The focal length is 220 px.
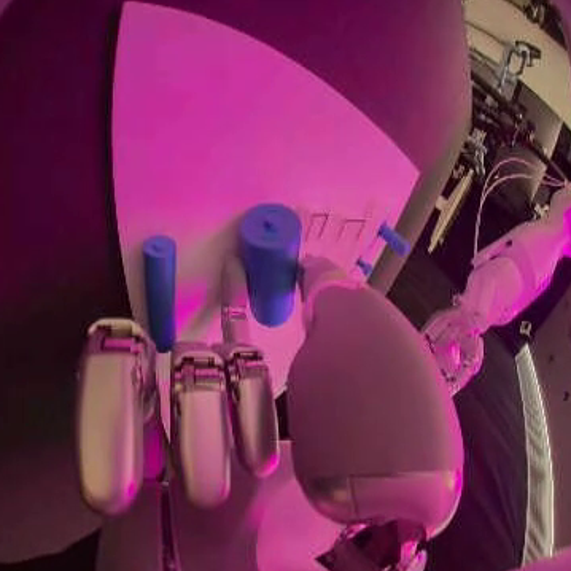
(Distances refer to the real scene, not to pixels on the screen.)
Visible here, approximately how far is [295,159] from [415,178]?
0.290 m

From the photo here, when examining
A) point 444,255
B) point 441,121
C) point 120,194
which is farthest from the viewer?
point 444,255

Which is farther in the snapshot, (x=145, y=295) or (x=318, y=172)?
(x=318, y=172)

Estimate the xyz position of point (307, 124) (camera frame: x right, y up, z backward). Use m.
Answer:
(0.013, 0.077, -0.117)

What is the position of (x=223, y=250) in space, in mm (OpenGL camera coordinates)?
(-36, 17, -122)

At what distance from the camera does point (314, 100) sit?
0.361 ft

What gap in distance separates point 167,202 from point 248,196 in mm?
45

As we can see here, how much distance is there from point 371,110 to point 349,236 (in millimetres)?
90

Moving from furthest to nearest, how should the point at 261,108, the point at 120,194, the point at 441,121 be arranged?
the point at 441,121
the point at 261,108
the point at 120,194

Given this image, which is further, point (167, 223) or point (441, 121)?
point (441, 121)

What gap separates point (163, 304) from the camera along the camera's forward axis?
8.8 centimetres

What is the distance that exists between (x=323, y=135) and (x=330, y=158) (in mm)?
17

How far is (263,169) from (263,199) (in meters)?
0.016

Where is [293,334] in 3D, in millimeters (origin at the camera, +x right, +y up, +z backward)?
(10, -48, -259)

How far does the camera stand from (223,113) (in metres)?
0.082

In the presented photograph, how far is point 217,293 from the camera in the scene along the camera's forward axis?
0.440ft

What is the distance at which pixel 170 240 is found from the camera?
0.086m

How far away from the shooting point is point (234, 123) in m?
0.088

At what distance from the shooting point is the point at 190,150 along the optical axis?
0.080 m

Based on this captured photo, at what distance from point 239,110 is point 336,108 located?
0.072 metres

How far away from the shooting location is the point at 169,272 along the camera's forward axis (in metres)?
0.083

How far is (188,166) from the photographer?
0.083m

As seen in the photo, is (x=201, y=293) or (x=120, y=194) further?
(x=201, y=293)
